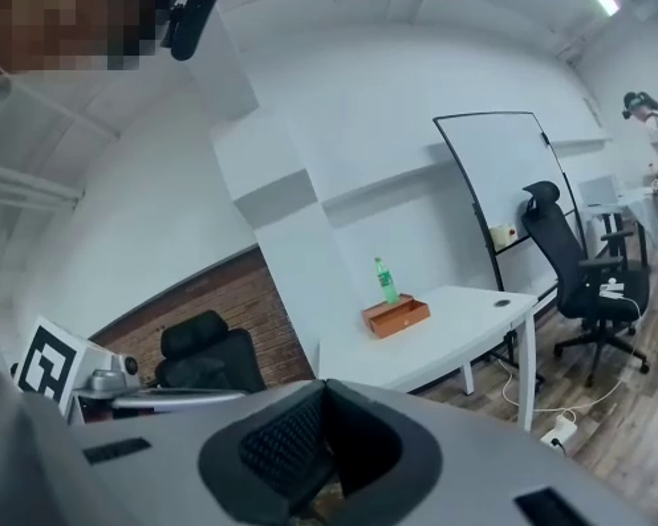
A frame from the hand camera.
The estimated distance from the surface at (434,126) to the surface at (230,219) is 151cm.
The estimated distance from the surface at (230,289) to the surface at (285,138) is 100cm.
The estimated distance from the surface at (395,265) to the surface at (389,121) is 98cm.
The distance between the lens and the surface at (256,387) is 84cm.
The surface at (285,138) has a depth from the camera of 98cm.
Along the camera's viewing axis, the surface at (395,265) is 129cm out.
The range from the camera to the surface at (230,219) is 116cm.
